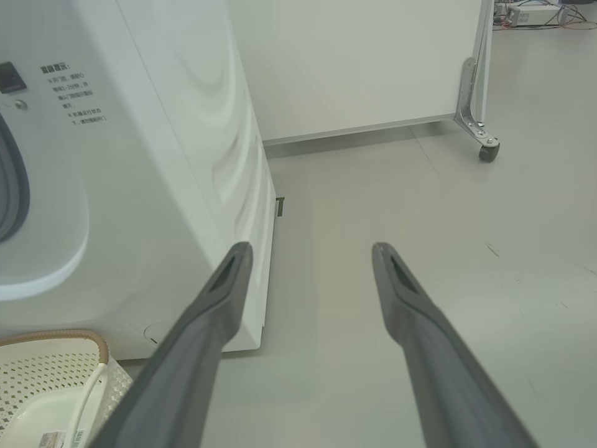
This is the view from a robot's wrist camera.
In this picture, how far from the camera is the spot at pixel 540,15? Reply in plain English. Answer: From the viewpoint of this photo, the spot at pixel 540,15 is 194.5cm away.
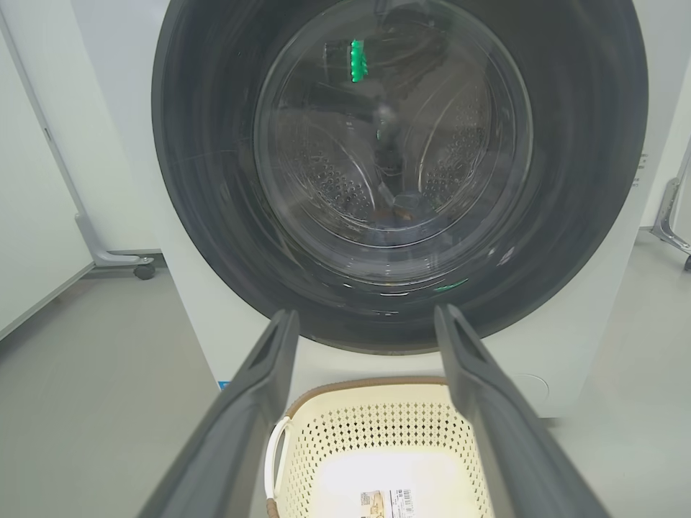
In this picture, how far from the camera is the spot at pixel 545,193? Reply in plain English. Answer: From the viewpoint of this photo, the spot at pixel 545,193 is 37.1cm away.
